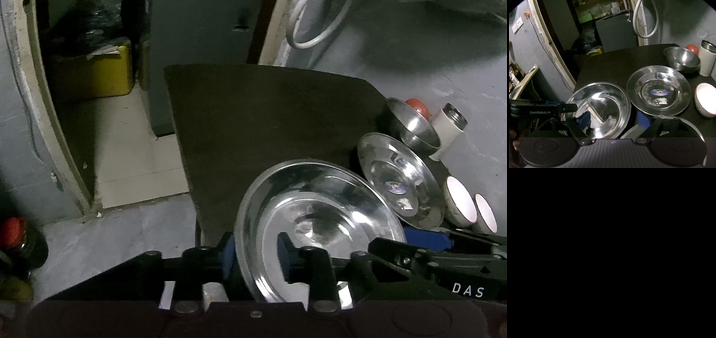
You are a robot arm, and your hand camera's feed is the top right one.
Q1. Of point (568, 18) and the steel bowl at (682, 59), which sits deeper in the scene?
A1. point (568, 18)

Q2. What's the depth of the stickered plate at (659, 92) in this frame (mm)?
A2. about 220 millimeters

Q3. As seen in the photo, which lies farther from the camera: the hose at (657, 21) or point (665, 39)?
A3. point (665, 39)

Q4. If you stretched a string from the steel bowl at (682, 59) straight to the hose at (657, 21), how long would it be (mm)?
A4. about 361 millimeters

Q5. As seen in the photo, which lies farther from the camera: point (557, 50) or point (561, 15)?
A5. point (561, 15)

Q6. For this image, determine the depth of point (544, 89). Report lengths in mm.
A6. about 901 millimeters

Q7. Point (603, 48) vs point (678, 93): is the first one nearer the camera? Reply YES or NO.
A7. NO

